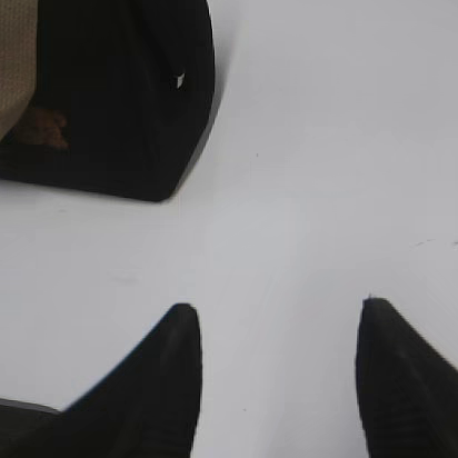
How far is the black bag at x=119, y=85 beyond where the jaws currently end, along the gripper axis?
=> 0.256 meters or so.
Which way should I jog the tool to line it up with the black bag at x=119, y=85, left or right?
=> Going by the photo, left.
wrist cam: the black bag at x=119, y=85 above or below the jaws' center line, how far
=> Roughly 0.014 meters up.
